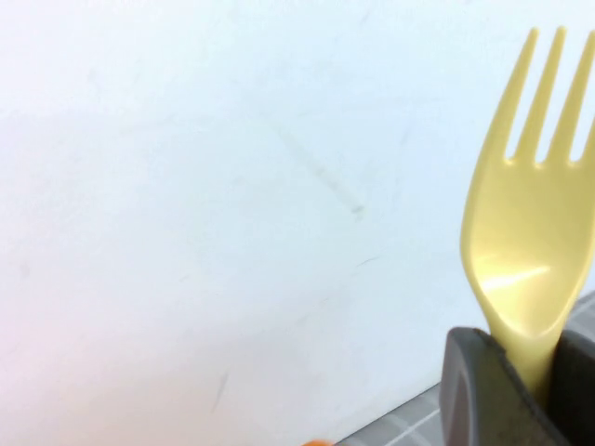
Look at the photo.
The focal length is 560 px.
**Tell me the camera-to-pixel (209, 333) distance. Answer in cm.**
34.5

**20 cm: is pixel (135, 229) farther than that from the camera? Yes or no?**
yes

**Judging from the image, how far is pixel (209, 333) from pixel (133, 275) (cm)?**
7.1

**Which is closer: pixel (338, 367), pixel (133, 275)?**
pixel (133, 275)

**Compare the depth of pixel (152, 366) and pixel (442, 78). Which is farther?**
pixel (442, 78)

